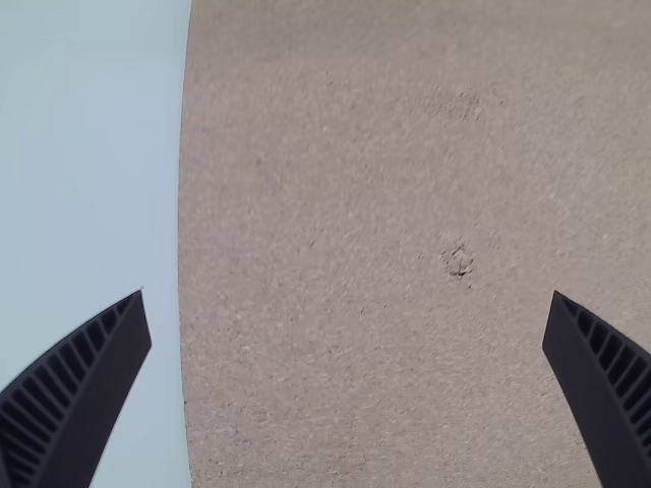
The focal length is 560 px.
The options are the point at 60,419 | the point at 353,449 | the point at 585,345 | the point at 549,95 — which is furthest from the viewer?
the point at 549,95

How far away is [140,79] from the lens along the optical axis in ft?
0.79

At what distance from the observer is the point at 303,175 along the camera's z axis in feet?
0.78

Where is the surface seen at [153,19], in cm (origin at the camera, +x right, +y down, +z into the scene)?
(-10.0, -11.8, 24.3)

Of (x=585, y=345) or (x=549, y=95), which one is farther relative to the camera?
(x=549, y=95)

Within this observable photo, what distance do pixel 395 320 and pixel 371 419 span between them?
0.140ft

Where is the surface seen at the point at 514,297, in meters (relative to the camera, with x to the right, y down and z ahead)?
(0.071, 0.019, 0.234)

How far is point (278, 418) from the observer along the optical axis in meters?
0.22

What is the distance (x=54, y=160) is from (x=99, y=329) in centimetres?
17.1

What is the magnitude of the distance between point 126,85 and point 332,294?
140 mm

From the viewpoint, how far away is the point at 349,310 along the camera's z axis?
0.23 metres

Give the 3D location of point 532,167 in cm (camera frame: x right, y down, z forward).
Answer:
(8.2, -3.9, 24.0)

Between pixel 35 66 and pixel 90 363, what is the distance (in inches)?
8.71

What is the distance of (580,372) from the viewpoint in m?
0.11

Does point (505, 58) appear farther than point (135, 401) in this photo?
Yes

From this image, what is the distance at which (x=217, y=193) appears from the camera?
23.5 cm

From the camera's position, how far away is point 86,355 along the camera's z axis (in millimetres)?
99

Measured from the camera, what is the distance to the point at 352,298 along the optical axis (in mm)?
231

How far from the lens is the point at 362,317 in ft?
0.76

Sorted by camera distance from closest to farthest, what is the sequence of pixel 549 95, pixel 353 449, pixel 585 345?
pixel 585 345 < pixel 353 449 < pixel 549 95

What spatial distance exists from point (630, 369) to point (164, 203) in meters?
0.20

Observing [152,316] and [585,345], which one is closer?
[585,345]
